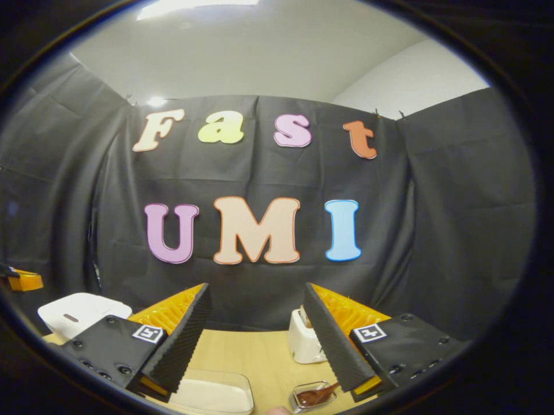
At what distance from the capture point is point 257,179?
82.7 cm

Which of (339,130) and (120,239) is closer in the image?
(120,239)

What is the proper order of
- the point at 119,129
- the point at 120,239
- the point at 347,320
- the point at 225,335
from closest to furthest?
the point at 347,320 < the point at 225,335 < the point at 120,239 < the point at 119,129

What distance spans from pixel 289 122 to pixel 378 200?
0.670m

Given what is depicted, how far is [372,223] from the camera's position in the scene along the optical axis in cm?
84.7

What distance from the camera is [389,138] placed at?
100.1 centimetres

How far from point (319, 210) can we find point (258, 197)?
28.4 centimetres

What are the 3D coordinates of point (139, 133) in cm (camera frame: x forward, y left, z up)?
(78.8, 79.2, 50.9)

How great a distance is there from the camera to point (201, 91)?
2071mm

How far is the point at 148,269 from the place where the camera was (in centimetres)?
67.8

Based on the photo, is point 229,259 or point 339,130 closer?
point 229,259

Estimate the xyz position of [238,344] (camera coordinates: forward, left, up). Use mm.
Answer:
(485, 125, -562)

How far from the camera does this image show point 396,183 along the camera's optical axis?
89.8 centimetres

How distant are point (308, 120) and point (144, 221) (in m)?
1.056

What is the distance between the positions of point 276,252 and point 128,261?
2.320 ft

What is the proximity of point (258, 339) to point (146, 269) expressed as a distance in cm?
62.3

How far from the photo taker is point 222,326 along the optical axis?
0.670m

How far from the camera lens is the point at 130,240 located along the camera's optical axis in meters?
0.674

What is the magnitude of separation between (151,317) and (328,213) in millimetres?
833

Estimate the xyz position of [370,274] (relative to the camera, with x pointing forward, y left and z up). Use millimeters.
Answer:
(771, -460, -362)

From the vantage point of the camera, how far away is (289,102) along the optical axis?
97.4 cm

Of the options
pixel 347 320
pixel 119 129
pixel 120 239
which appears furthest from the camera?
pixel 119 129

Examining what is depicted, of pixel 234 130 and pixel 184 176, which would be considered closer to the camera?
pixel 184 176
